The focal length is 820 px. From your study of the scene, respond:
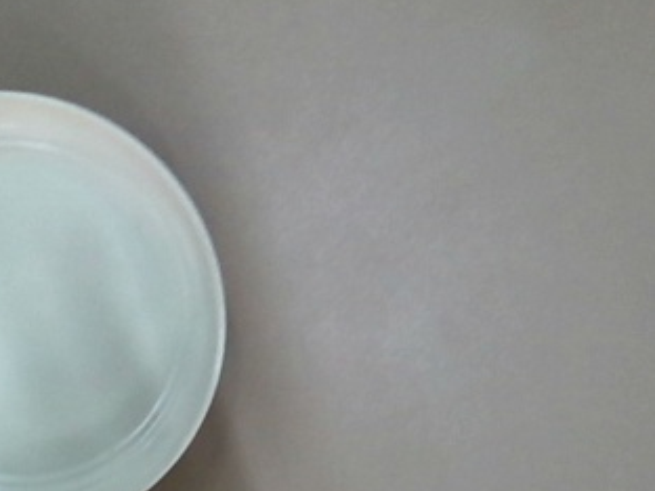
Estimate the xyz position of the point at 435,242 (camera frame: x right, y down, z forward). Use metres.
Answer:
(0.048, -0.001, 0.381)

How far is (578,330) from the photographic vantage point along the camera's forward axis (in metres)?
0.389

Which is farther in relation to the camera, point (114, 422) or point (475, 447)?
point (475, 447)

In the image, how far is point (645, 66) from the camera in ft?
1.264

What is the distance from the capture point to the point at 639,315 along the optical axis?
15.40 inches

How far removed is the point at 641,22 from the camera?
0.384 metres

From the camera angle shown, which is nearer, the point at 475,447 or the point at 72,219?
the point at 72,219

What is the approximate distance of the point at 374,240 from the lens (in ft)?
1.240

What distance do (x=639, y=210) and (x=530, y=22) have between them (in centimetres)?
9.8

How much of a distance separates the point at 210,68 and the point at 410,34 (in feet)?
0.296

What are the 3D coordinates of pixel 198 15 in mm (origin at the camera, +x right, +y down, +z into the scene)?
(-59, -103, 365)

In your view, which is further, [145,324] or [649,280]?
[649,280]

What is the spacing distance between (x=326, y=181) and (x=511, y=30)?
0.105 m

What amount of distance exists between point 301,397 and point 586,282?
0.140 metres

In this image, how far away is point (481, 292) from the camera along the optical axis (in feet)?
1.259

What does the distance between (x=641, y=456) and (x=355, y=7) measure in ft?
0.804

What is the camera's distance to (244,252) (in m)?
0.373

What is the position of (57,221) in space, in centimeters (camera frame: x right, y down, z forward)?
(-12.2, -1.1, 35.5)

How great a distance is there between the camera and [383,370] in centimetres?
38.2

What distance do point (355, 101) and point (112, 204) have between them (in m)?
0.119

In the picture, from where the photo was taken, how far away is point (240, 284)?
14.69 inches
